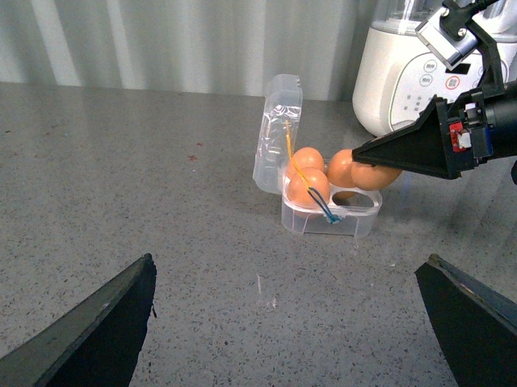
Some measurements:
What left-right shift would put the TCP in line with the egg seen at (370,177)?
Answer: 0.096 m right, approximately.
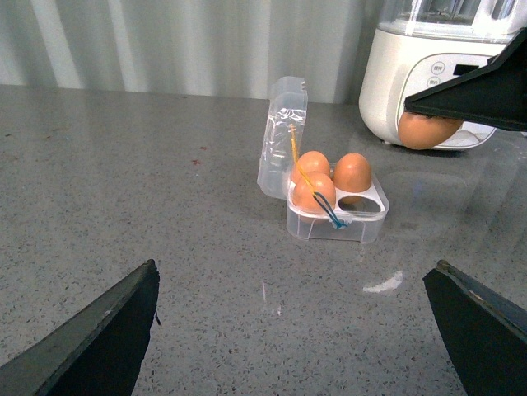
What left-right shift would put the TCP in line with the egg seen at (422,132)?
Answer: 0.103 m right, approximately.
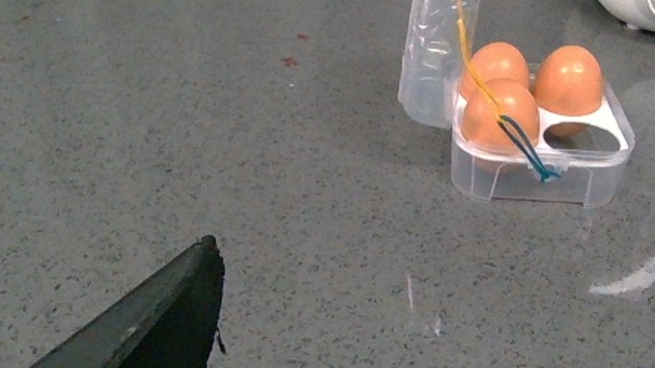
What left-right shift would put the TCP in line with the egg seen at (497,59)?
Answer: 0.042 m right, approximately.
